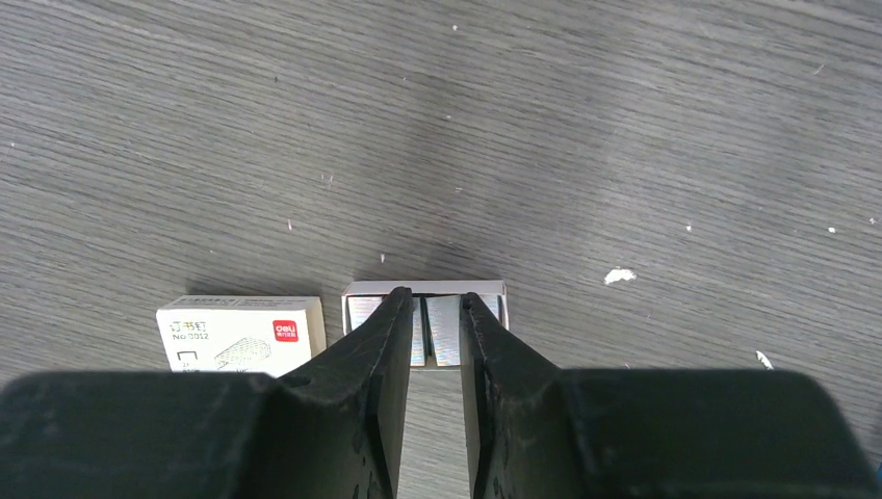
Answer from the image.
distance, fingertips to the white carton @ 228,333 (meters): 0.074
